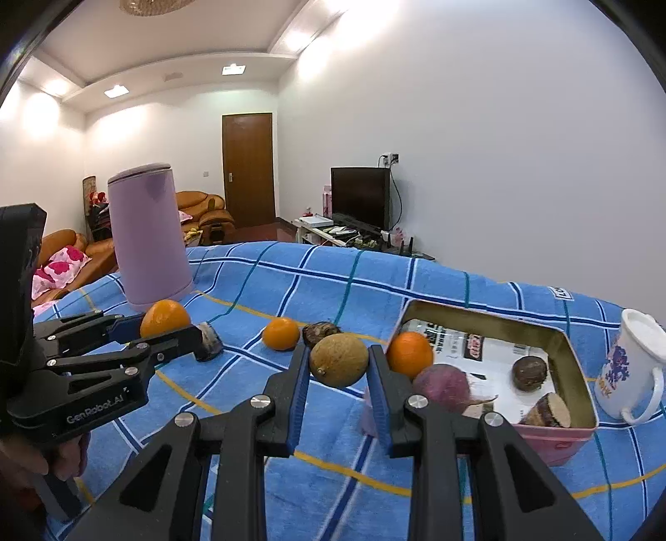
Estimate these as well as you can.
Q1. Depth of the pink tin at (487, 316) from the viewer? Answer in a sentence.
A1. The z-distance from the camera to the pink tin at (487, 316) is 249 mm.

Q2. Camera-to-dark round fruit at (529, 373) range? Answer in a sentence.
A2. In camera coordinates, the dark round fruit at (529, 373) has a depth of 189 mm.

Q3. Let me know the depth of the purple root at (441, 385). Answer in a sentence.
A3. Measured from the camera, the purple root at (441, 385) is 164 mm away.

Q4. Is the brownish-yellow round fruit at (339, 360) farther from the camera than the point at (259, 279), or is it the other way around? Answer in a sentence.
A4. Out of the brownish-yellow round fruit at (339, 360) and the point at (259, 279), the one further from the camera is the point at (259, 279).

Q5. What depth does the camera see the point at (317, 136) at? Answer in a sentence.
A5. The scene depth at the point at (317, 136) is 2583 mm.

